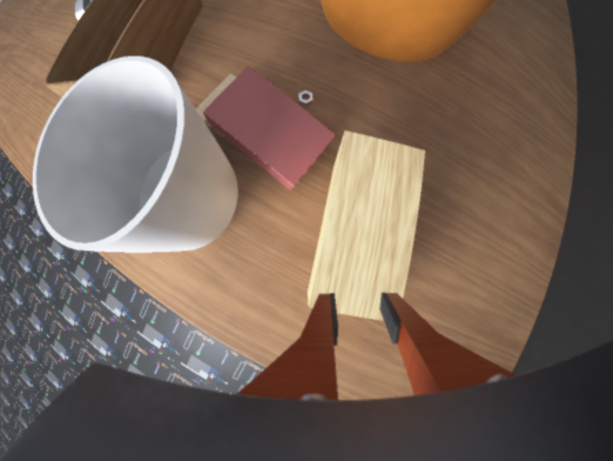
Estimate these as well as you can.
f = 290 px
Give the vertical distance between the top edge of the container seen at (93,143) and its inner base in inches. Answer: Around 5.1 in.
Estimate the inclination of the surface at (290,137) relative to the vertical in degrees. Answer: Around 78°.
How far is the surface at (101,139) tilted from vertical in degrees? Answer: Around 2°.
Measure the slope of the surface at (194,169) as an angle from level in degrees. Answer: Around 89°.
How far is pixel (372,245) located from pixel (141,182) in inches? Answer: Around 8.6 in.
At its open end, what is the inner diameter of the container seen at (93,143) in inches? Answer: Around 4.1 in.
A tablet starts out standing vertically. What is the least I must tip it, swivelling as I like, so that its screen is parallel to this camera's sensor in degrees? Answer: Around 85°.
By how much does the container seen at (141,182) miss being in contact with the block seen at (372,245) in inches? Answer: Around 2.9 in.
